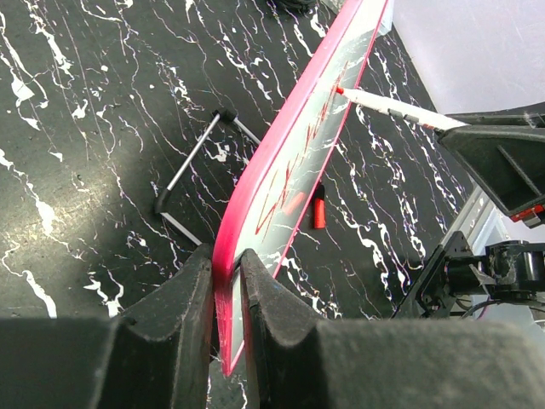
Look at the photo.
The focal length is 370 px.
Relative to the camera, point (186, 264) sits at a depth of 116 mm.
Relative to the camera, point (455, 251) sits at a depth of 663 mm.
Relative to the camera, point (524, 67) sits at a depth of 688 mm.
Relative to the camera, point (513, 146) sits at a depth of 260 mm.
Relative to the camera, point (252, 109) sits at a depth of 451 mm.
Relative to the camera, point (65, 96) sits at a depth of 309 mm.
